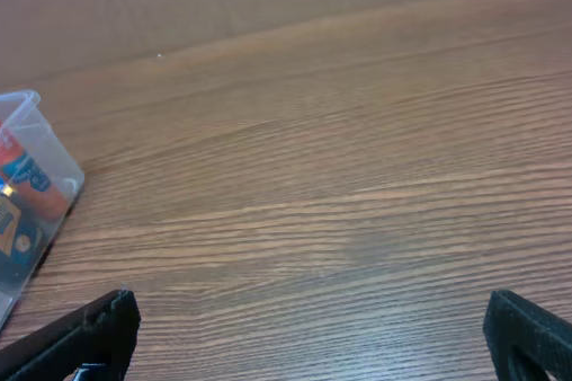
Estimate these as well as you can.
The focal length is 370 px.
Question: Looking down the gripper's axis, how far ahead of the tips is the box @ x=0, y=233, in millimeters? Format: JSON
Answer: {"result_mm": 165}

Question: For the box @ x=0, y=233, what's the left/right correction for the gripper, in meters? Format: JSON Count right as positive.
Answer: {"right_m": -0.240}

